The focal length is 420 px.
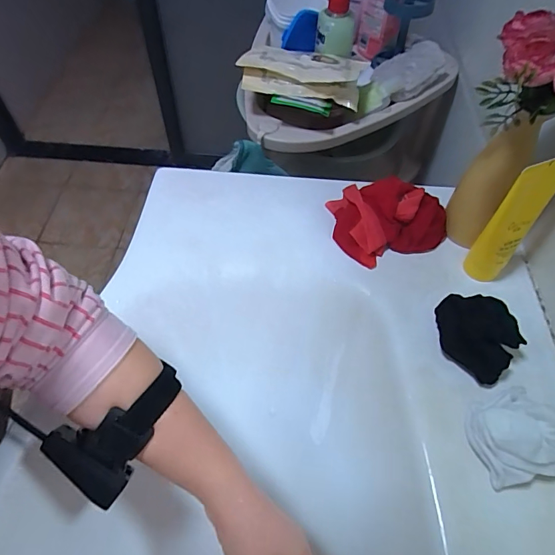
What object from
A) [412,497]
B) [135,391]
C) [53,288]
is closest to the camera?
[53,288]

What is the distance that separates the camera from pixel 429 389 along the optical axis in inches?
15.81

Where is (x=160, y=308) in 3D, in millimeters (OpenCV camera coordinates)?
(-126, 34, 457)

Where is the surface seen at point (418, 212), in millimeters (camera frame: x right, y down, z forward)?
(159, -73, 471)

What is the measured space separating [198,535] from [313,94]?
21.86 inches

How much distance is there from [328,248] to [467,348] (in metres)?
0.18

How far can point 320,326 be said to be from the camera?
45.7cm

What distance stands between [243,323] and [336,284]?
11.2 cm

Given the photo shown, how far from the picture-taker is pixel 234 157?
58.3cm

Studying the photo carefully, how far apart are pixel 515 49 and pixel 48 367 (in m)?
0.41

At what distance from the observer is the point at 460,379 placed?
1.307ft

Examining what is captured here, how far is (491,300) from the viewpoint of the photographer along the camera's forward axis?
1.328 feet

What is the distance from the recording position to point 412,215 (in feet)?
1.54

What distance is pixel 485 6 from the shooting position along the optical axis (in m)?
0.75

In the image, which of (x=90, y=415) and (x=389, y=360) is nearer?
(x=90, y=415)

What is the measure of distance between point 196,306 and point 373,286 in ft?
0.64

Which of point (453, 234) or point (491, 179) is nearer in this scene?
point (491, 179)

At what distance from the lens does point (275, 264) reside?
0.49 meters

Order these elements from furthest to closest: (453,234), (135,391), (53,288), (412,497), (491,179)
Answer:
(453,234) > (491,179) > (412,497) > (135,391) > (53,288)

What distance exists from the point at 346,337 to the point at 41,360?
283mm

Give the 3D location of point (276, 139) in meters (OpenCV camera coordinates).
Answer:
(-0.002, -0.193, 0.587)

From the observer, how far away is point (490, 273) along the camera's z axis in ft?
1.48

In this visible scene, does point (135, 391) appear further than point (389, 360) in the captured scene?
No
